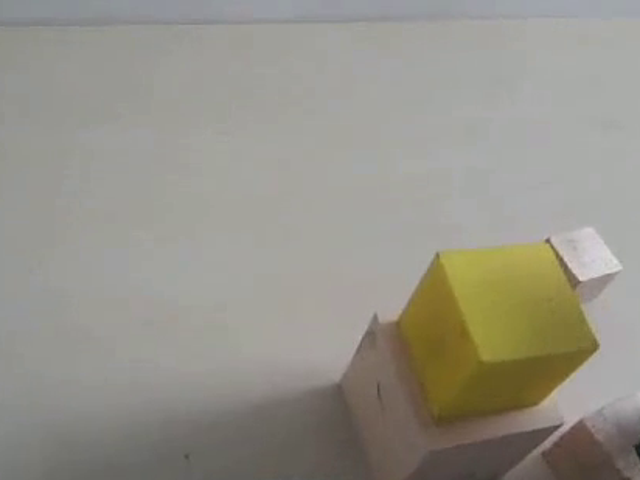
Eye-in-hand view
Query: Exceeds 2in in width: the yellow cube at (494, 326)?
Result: yes
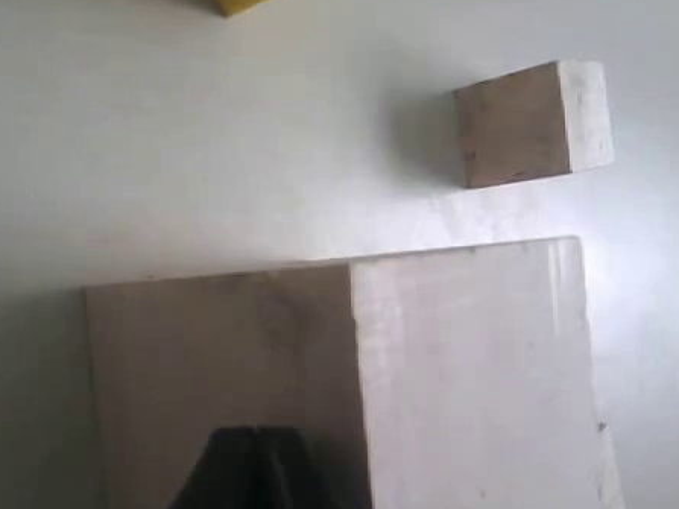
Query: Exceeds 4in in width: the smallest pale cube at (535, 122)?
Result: no
